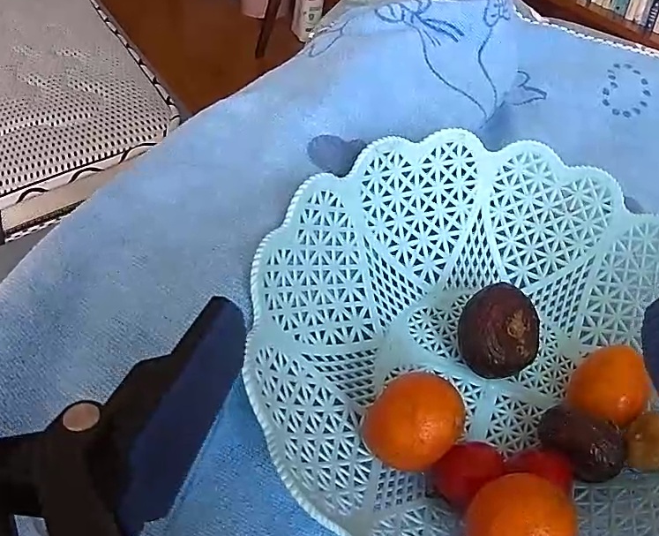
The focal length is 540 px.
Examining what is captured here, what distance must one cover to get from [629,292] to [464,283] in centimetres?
8.6

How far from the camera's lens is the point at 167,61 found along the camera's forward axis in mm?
1855

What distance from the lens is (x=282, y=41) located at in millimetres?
2031

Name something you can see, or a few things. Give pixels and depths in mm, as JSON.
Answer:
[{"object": "pale green lattice basket", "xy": [410, 215], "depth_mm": 256}, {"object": "brownish-yellow fruit", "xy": [655, 440], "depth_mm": 185}]

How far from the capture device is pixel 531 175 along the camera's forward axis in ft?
0.848

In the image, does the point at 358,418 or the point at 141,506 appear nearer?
the point at 141,506

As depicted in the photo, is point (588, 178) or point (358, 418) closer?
point (358, 418)

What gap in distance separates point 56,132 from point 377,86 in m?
0.821

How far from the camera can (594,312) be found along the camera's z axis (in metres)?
0.253

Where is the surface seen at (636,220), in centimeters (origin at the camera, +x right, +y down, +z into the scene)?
(15.4, -2.0, 24.3)

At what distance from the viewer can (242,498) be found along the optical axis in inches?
7.18

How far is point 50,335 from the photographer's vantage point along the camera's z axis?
6.81 inches

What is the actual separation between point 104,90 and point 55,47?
0.842ft

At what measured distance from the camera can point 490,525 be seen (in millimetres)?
156

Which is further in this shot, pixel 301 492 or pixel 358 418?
pixel 358 418

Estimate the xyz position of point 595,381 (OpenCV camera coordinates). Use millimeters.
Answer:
(110, 53, 209)

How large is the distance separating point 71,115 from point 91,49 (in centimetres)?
29.0

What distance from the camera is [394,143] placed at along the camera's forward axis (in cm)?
23.8
